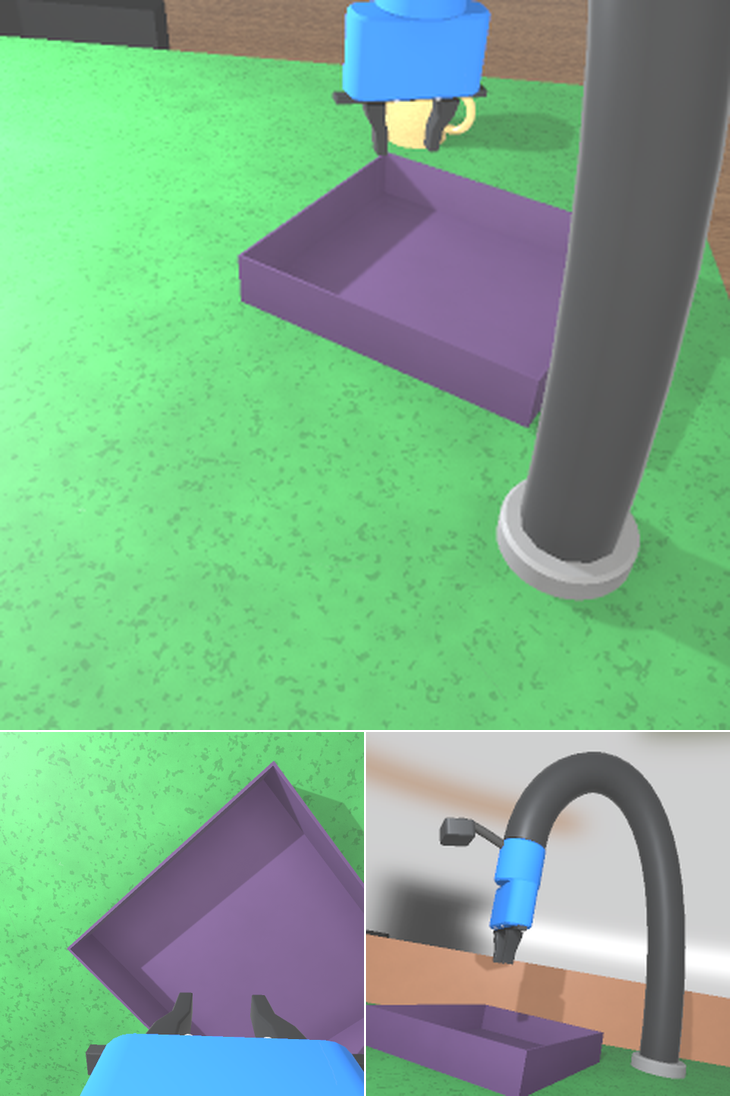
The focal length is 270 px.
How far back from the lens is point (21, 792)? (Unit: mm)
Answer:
281
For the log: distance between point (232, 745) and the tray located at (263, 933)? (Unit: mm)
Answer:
185
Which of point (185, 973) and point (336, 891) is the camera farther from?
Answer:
point (185, 973)
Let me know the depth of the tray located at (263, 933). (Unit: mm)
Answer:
282
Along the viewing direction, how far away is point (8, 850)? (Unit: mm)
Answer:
298
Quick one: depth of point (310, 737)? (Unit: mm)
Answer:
235
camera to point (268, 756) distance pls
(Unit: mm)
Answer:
244
